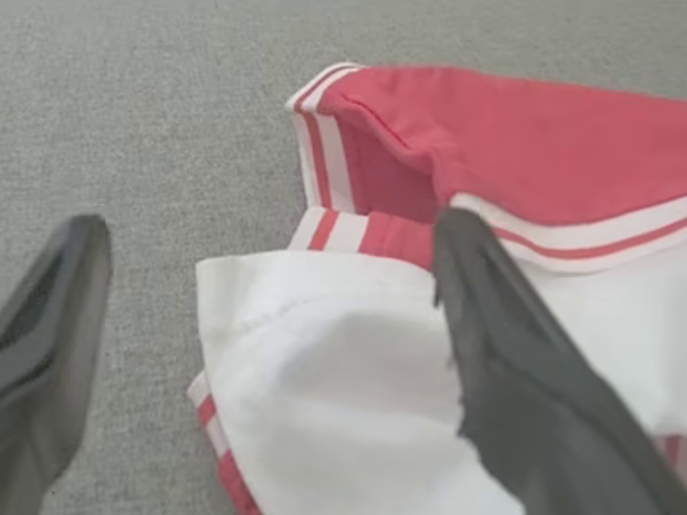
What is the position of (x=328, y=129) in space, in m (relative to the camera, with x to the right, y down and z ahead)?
(-0.004, -0.038, 0.241)

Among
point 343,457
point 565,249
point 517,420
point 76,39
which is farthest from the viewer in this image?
point 76,39

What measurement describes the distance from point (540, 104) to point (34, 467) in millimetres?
201

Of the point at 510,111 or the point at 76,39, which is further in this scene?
the point at 76,39

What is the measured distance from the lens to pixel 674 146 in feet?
0.80

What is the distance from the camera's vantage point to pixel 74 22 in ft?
1.13

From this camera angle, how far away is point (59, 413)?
0.273 feet

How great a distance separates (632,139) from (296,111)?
99 mm

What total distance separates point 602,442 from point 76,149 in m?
0.23

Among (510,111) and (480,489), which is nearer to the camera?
(480,489)

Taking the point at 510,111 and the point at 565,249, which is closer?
the point at 565,249

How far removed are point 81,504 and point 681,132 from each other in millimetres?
192

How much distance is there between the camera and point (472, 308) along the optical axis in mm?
89

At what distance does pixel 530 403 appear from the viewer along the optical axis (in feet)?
0.26

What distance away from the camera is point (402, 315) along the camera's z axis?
17.5 cm

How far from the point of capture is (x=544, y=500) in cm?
7.6

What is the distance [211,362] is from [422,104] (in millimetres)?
100

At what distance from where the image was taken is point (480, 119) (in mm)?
238

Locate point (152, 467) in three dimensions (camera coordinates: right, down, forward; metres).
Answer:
(-0.043, 0.047, 0.187)

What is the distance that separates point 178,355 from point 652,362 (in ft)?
0.36

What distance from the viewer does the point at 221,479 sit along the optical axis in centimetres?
17.5

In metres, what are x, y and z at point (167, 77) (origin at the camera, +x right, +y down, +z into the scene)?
(-0.068, -0.070, 0.306)

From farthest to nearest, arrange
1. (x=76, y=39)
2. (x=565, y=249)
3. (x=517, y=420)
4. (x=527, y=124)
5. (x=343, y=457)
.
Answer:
(x=76, y=39)
(x=527, y=124)
(x=565, y=249)
(x=343, y=457)
(x=517, y=420)
